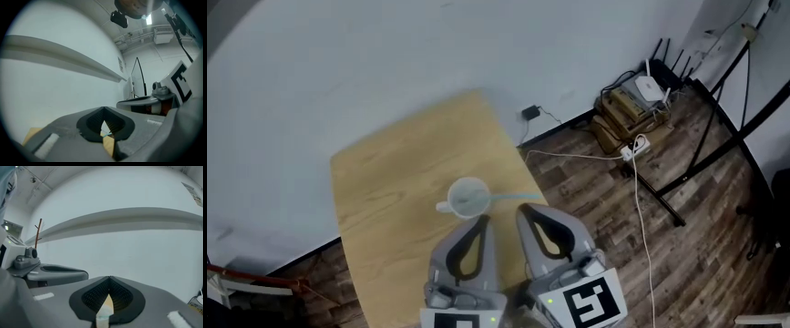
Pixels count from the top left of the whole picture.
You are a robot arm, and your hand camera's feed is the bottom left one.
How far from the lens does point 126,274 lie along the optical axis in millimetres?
530

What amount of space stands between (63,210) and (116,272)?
102.7cm

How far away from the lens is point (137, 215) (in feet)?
1.772

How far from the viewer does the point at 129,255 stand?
54.8cm

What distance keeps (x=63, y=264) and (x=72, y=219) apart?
2.000ft

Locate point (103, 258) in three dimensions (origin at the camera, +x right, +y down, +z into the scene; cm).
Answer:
(2.4, 11.4, 63.0)

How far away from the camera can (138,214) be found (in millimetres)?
526

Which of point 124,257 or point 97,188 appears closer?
point 124,257

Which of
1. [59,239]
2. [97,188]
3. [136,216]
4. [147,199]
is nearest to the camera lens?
[147,199]

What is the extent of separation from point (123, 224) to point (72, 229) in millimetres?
686

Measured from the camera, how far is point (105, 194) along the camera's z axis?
0.560 meters

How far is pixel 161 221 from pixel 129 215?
0.365 metres

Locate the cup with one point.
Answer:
(102, 321)

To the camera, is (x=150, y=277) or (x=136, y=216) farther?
(x=136, y=216)

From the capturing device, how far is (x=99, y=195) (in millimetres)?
587

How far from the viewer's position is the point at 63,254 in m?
0.831

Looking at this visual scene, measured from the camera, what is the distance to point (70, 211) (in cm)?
69.3

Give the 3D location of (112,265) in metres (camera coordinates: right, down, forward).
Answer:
(0.103, 0.179, 0.591)
